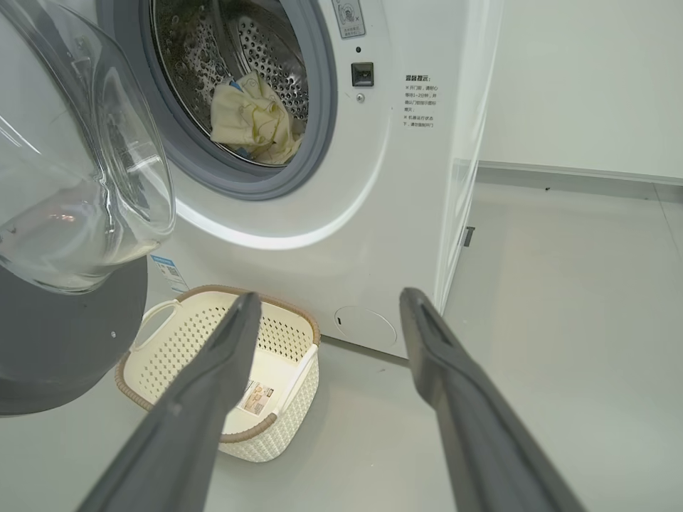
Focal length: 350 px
Is point (624,324) or is point (160,110) the farther one from the camera?
a) point (160,110)
b) point (624,324)
b)

Is point (648,21) or is point (298,248) the farther one from the camera?
a) point (648,21)
b) point (298,248)
a)

Is point (390,450) or is the steel drum @ (261,42) the farther one from the camera?
a) the steel drum @ (261,42)
b) point (390,450)
a)

So how far away from us is point (464,319) in this picture?
a) 267 inches
b) 27 inches
c) 58 inches
d) 125 inches
b)

